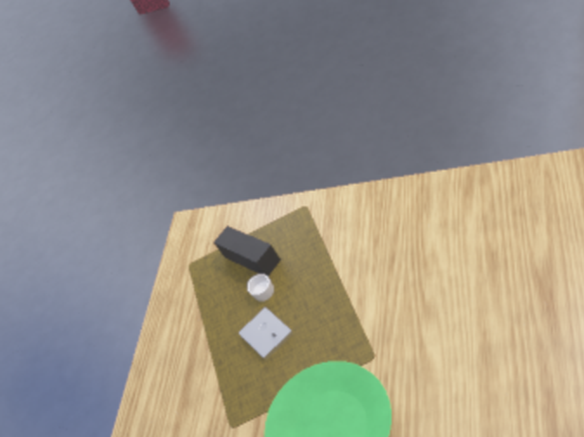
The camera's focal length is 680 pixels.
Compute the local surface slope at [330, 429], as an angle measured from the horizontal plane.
0 deg

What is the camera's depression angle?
45 deg

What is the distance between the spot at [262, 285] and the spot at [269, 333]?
13 centimeters

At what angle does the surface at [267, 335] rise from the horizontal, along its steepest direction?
2 deg

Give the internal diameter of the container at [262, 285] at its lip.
4 centimeters

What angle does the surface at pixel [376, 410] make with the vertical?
66 deg

